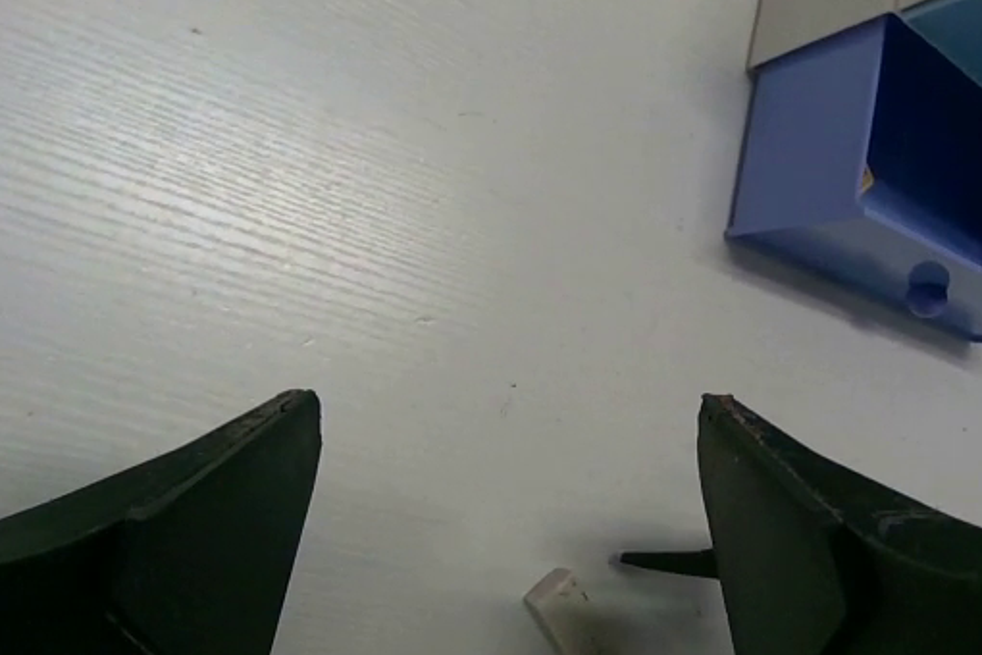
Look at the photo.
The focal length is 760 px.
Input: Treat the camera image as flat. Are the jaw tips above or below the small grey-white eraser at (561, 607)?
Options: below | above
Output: above
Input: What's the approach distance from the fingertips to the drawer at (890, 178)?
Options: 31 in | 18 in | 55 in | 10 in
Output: 10 in
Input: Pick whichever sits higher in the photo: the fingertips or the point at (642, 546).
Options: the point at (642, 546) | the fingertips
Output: the fingertips
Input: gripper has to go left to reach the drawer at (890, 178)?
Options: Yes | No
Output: No
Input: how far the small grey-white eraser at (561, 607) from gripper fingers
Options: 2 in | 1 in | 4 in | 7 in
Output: 7 in
